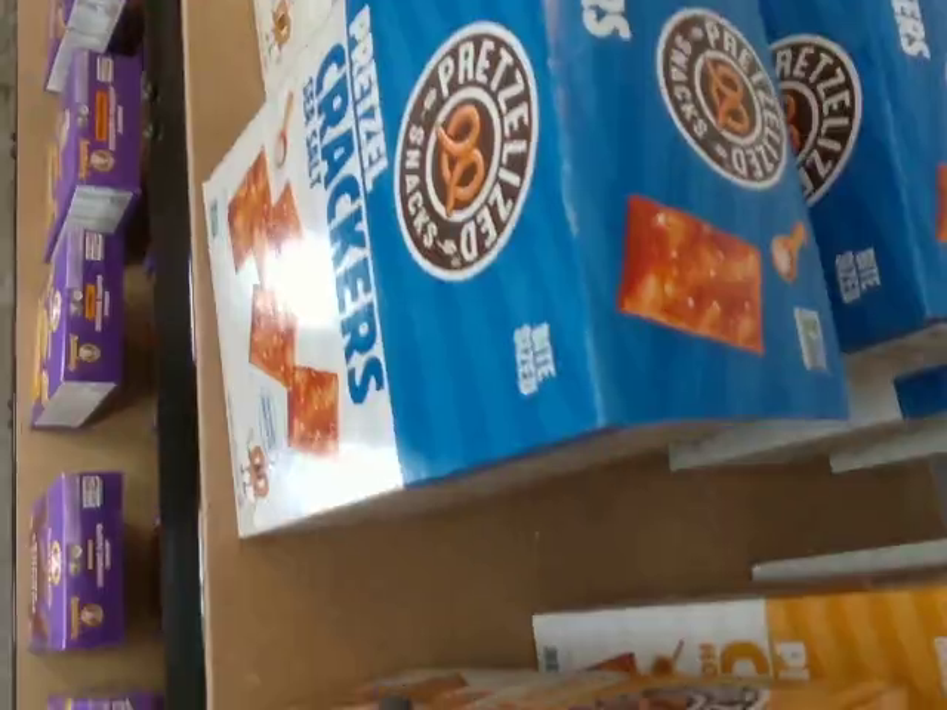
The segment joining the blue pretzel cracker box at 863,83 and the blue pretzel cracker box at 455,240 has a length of 130 mm.
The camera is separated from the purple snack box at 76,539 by 715 mm.
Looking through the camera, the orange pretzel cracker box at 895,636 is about 241 mm away.
